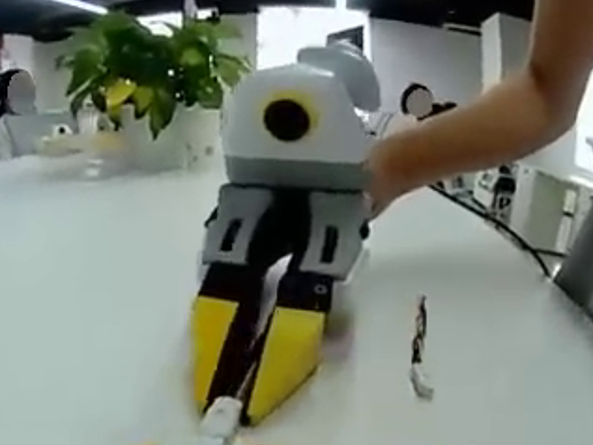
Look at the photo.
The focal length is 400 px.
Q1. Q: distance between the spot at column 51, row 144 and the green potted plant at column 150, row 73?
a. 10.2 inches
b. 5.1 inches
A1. a

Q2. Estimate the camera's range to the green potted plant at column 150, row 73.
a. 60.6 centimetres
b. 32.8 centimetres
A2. a

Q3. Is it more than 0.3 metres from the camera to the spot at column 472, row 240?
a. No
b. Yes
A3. b

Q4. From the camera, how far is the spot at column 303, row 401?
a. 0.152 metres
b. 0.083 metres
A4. a

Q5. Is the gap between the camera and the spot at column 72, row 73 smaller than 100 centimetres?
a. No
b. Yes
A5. b

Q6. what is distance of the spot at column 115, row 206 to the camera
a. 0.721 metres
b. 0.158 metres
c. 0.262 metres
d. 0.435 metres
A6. d

